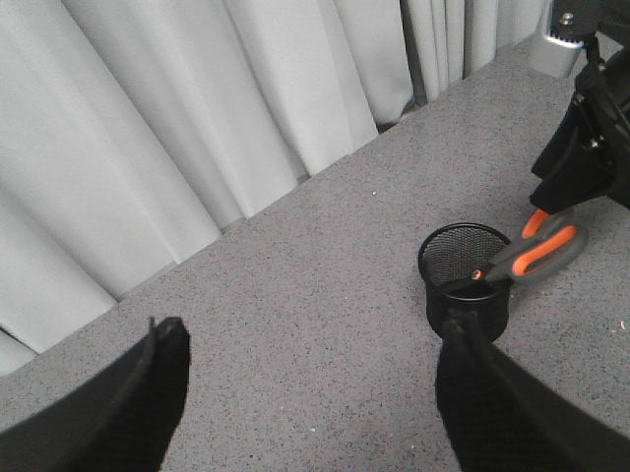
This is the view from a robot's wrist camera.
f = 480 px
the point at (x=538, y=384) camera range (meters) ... 0.086
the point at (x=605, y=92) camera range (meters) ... 0.293
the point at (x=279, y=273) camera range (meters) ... 0.608
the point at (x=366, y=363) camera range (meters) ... 0.507
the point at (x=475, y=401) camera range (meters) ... 0.093
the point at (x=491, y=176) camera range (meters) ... 0.645
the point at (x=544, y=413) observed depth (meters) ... 0.076
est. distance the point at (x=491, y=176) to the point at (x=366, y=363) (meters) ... 0.306
